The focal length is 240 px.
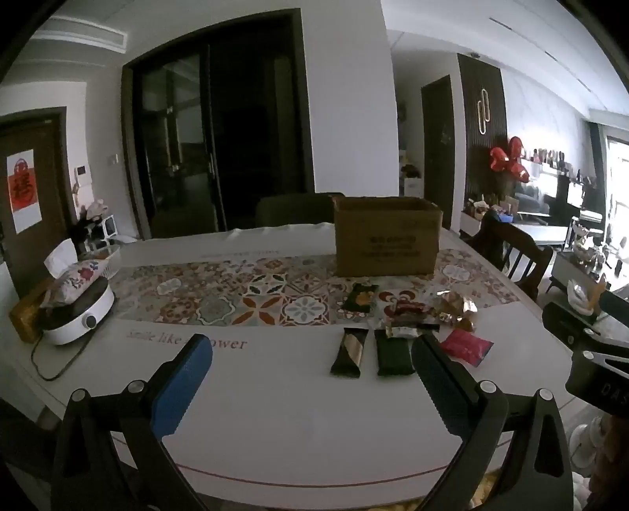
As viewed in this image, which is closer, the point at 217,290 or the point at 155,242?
the point at 217,290

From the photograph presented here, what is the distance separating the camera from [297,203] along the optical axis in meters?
0.94

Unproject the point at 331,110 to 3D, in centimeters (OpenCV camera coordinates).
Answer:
(13.1, -102.0, 133.4)

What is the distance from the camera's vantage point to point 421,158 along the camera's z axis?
128.18 inches

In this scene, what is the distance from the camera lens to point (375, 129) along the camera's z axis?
4.546 feet

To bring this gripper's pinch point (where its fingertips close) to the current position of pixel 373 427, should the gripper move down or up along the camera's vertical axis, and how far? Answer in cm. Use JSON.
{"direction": "down", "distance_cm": 14.7}

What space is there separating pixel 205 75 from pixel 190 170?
2.610 ft

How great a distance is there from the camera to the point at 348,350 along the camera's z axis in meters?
0.33

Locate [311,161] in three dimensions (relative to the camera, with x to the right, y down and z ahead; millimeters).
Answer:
(1, -698, 1494)

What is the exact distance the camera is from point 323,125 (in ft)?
4.53

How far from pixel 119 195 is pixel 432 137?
3850mm

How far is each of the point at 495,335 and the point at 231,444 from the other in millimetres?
429

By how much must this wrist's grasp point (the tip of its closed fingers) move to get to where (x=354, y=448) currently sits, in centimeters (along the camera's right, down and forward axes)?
(4.6, 15.9, 7.2)

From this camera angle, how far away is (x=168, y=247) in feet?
2.72

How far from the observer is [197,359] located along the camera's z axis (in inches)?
3.59

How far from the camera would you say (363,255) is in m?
0.50

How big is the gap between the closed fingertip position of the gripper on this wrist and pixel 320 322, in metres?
0.28

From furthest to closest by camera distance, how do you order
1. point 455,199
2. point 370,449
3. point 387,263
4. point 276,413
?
point 455,199, point 387,263, point 276,413, point 370,449

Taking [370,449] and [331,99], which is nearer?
[370,449]

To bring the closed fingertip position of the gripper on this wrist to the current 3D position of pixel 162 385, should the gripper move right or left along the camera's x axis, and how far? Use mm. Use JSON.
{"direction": "left", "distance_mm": 52}

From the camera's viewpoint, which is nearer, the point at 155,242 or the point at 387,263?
the point at 387,263

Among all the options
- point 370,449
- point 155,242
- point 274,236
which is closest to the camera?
point 370,449

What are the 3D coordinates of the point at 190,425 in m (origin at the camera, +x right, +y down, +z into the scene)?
(-0.151, 0.197, 0.226)

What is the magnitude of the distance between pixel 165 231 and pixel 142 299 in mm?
587

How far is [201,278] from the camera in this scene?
1.890ft

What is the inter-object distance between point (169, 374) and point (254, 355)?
0.29 m

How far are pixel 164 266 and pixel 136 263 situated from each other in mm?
179
